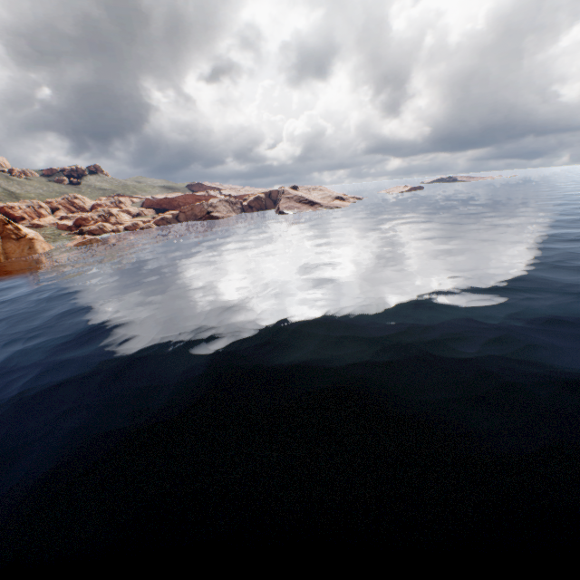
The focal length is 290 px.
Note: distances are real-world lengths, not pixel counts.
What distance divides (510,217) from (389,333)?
6565 cm

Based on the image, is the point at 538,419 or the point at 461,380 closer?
the point at 538,419

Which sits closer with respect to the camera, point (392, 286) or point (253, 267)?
point (392, 286)

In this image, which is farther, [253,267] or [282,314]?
[253,267]

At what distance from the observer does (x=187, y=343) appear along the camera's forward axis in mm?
26141

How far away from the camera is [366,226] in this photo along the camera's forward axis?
249 ft

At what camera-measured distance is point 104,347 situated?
26938mm

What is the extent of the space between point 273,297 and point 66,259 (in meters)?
64.1

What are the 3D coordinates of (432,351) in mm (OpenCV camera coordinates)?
(10644, 4562, 21625)

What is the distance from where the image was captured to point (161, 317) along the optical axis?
106 feet

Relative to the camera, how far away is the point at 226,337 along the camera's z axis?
26531 mm

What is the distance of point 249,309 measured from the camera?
3203cm

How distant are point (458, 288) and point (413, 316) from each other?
30.1 feet

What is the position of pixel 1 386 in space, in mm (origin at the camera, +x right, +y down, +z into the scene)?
(-22441, 7504, 22547)

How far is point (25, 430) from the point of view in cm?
1792

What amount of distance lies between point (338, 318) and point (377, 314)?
3833mm

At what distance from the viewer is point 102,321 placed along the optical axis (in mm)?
32750

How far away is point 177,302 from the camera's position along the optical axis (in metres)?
36.3

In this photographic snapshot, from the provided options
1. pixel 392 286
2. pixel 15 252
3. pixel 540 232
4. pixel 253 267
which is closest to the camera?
pixel 392 286

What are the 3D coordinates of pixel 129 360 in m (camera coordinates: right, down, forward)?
(-13.56, 5.92, 24.44)

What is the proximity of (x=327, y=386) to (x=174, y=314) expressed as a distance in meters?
21.2

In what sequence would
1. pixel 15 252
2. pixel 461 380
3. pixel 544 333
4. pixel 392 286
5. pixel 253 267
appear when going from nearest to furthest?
1. pixel 461 380
2. pixel 544 333
3. pixel 392 286
4. pixel 253 267
5. pixel 15 252

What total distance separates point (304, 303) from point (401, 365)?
45.9ft
